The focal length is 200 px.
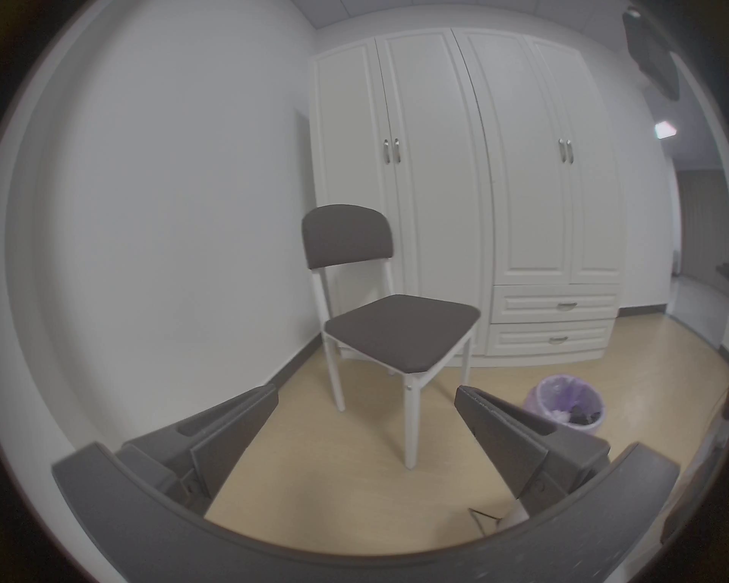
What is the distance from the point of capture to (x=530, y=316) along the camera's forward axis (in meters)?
0.743

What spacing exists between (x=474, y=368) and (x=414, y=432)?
65.5cm

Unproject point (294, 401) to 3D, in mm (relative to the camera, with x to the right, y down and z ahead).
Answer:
(-330, 513, 823)

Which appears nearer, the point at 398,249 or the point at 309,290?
the point at 398,249

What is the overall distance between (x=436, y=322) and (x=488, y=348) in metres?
0.569

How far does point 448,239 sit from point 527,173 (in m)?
0.460

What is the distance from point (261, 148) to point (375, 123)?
57.2 cm

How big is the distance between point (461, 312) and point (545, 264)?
0.539 metres

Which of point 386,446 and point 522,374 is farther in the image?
point 522,374

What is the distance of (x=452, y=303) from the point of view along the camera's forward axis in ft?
2.096

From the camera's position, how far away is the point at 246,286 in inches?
30.30

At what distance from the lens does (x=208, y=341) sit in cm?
58.7

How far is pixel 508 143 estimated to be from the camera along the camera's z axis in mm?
577

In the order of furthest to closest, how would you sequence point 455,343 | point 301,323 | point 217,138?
point 301,323
point 217,138
point 455,343

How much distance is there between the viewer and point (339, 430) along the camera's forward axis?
0.661 m

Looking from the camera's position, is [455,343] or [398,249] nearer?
[455,343]

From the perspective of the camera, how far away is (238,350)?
0.712 meters

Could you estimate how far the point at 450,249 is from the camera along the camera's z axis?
791mm

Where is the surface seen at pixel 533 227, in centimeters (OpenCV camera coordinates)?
(71.4, -27.4, 64.8)

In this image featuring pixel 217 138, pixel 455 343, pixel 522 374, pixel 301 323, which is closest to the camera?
pixel 455 343

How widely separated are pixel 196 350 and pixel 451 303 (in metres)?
0.904

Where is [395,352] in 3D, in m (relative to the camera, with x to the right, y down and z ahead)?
(0.066, 0.127, 0.404)

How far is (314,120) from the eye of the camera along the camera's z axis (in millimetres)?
783
